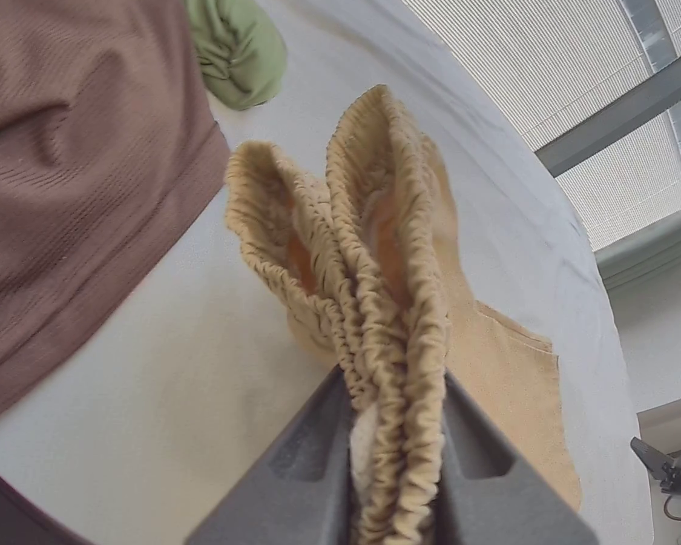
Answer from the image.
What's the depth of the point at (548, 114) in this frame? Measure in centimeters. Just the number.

107.5

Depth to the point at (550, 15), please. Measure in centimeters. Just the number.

73.7

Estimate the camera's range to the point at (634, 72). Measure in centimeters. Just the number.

79.0

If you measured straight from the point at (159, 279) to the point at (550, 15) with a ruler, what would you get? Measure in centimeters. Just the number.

139.6

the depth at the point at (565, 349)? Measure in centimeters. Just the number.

46.5

